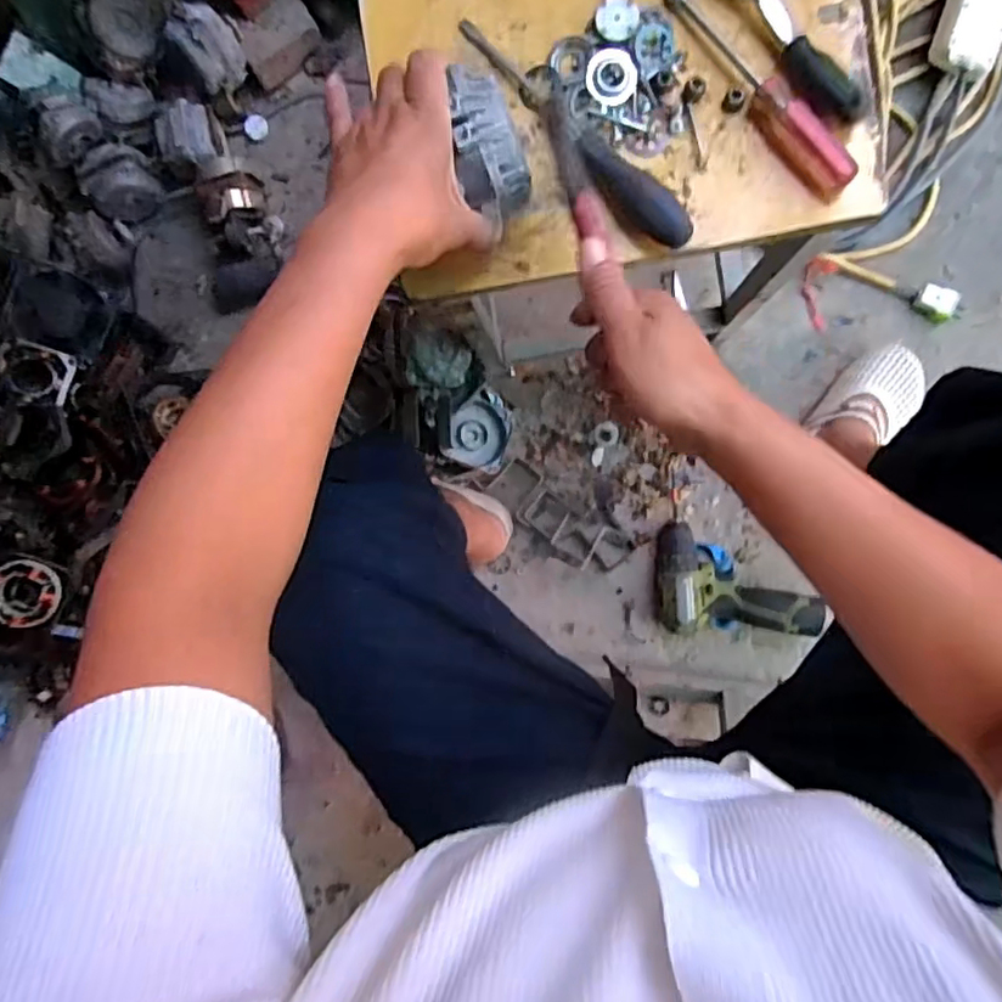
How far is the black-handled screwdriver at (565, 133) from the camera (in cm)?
47.6
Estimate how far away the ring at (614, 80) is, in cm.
47.8
